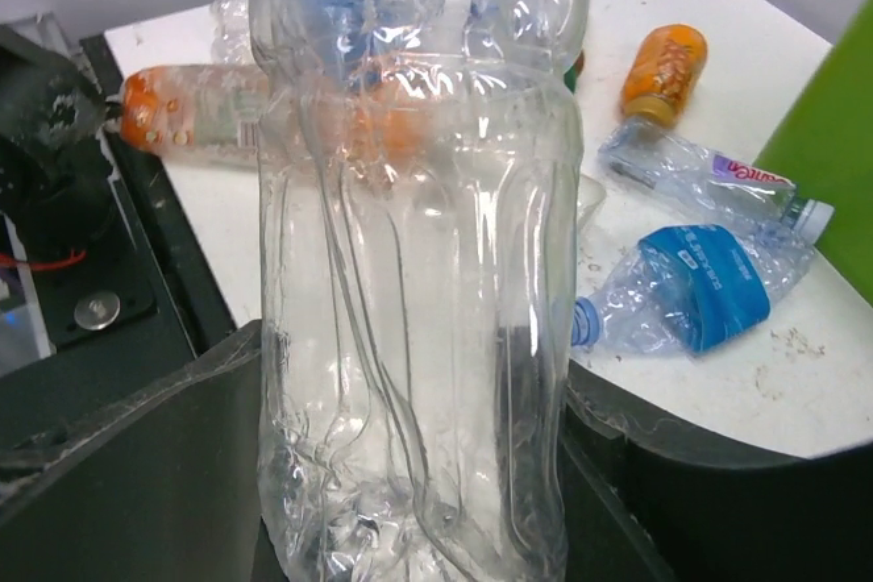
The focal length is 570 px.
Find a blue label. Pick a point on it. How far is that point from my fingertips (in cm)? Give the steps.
Where the fingertips would meet: at (388, 335), depth ≈ 14.9 cm
Blue label: at (713, 298), depth ≈ 38.9 cm
Ahead = object depth − fingertip depth = 38.9 − 14.9 = 24.0 cm
Right of the fingertips ≈ 21.7 cm
Down from the fingertips ≈ 0.4 cm
Distance = √(ahead² + right² + down²) = √(24.0² + 21.7² + 0.4²) = 32.4 cm
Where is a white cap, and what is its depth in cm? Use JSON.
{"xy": [813, 220], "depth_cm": 42.8}
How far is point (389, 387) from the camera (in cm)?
9.9
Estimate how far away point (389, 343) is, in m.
0.10
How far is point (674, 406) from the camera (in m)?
0.38
